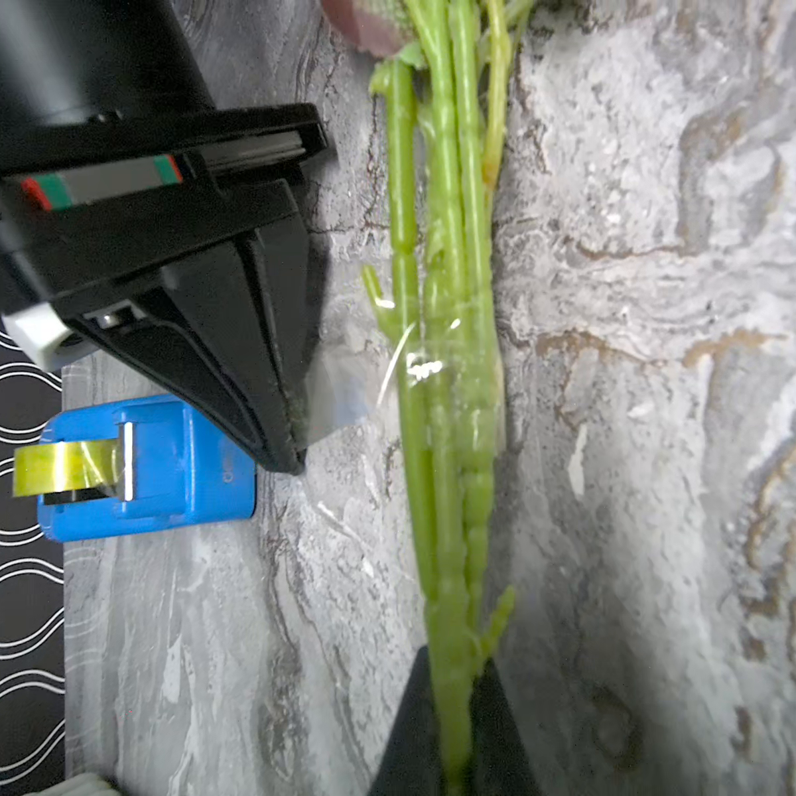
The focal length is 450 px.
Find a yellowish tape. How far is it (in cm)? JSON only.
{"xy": [62, 465], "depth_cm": 16.6}
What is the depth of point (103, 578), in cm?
32.0
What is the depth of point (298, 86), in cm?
16.0
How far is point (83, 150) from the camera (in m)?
0.10
